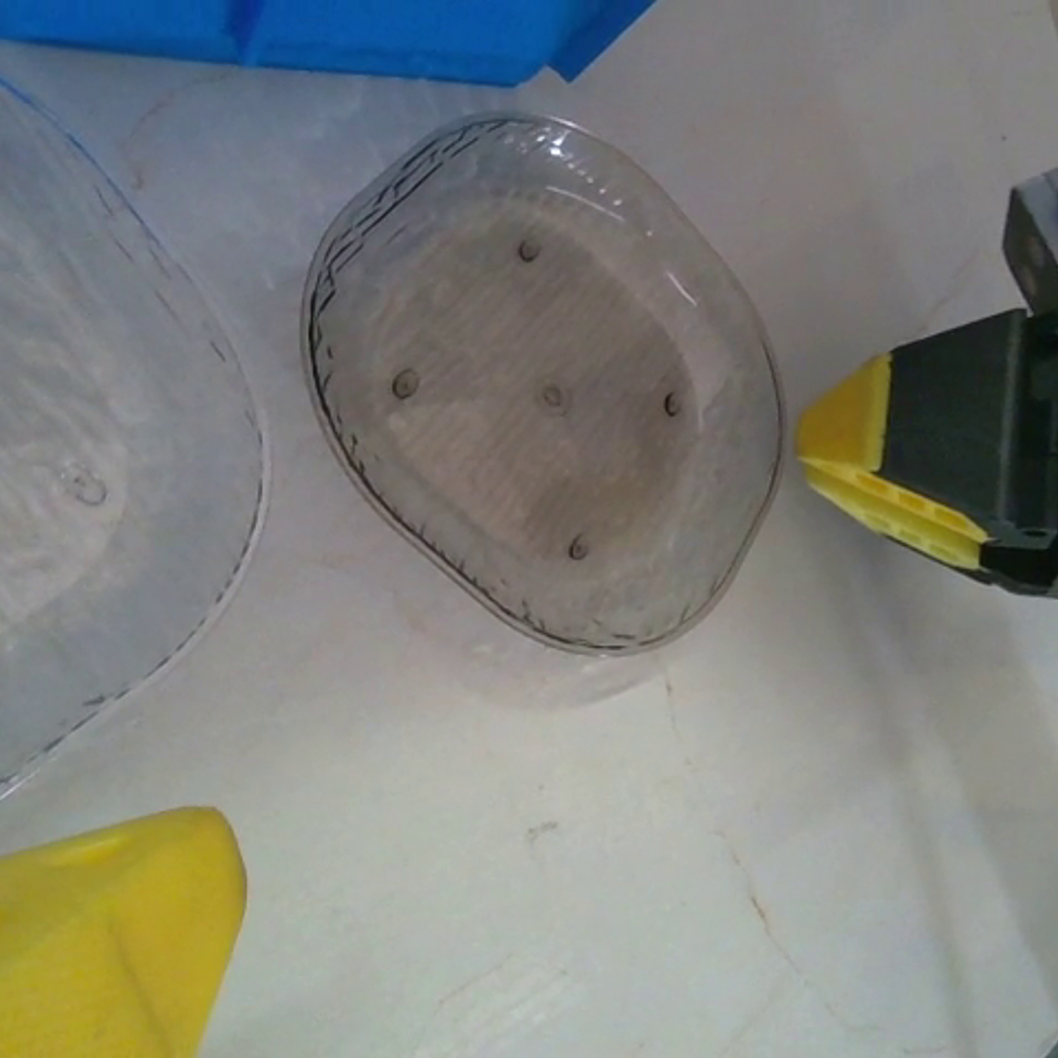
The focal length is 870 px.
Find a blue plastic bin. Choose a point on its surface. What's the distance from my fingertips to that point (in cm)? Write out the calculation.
Where the fingertips would meet: pixel (663, 850), depth ≈ 9.4 cm
Blue plastic bin: pixel (494, 42), depth ≈ 24.0 cm
Forward = object depth − fingertip depth = 24.0 − 9.4 = 14.6 cm
Right of the fingertips ≈ -4.5 cm
Down from the fingertips ≈ -17.0 cm
Distance = √(forward² + right² + down²) = √(14.6² + (-4.5)² + (-17.0)²) = 22.9 cm
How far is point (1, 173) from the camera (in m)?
0.180
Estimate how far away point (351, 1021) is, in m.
0.191
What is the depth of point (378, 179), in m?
0.230
